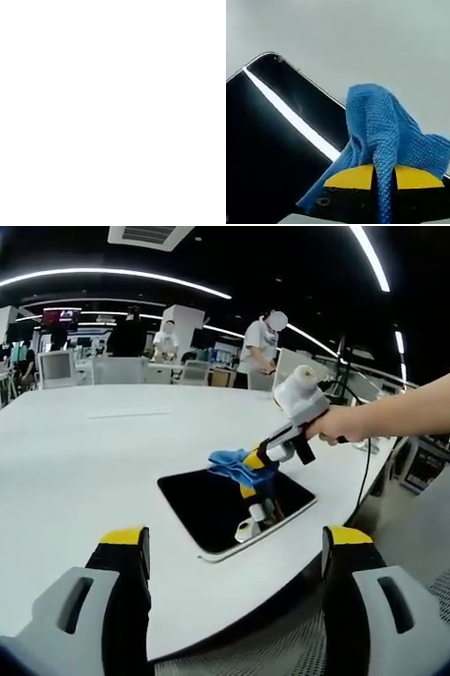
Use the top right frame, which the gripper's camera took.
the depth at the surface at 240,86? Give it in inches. The depth is 7.2 inches.
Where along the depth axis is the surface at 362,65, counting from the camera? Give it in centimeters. That's 18.7 centimeters.
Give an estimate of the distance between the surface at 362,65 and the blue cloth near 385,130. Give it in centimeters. Straight line: 8.8 centimeters.
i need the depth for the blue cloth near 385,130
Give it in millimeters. 117 millimeters or so.
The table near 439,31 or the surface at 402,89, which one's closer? The surface at 402,89 is in front.
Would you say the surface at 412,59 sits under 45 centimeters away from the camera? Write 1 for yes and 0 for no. 1
